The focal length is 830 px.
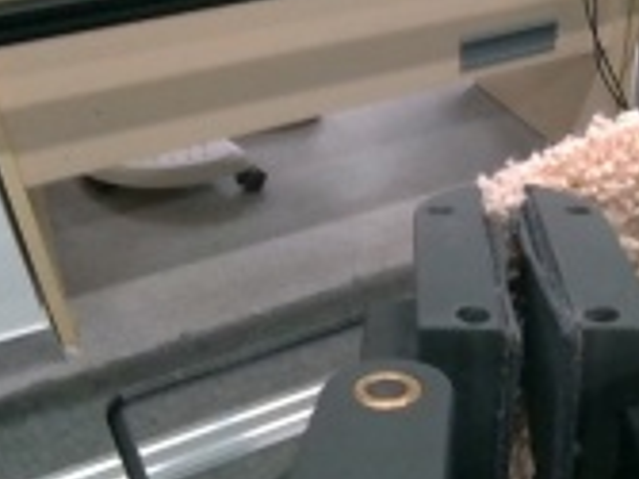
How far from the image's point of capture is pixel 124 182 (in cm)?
180.9

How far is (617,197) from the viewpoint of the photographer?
121 millimetres

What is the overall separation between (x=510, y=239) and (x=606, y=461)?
0.034m

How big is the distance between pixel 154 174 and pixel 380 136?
56.2cm

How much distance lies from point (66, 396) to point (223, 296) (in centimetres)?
32.4

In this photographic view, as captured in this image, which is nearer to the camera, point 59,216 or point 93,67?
point 93,67

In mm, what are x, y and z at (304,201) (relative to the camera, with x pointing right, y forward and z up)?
(-28, 1833, 85)

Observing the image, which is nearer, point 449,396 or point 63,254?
point 449,396

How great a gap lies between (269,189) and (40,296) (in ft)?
1.952

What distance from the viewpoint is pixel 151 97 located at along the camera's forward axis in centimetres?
135.3

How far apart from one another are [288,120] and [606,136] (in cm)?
135.3

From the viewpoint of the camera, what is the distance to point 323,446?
6.6 cm

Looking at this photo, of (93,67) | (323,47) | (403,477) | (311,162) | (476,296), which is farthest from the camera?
(311,162)

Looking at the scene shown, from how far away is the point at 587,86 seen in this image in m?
1.743

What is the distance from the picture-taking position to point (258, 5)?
1331mm

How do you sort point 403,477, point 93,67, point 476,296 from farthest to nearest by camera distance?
point 93,67
point 476,296
point 403,477

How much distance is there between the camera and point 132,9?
919 millimetres

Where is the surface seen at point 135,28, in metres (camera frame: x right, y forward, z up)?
(-0.273, 1.285, 0.319)

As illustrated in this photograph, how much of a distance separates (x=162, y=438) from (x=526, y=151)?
107.1 centimetres

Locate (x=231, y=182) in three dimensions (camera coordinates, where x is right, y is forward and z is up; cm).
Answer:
(-19.4, 192.2, 13.2)

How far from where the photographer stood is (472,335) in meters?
0.079

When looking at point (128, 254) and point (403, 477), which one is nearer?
point (403, 477)

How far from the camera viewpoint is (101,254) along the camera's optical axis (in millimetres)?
1741
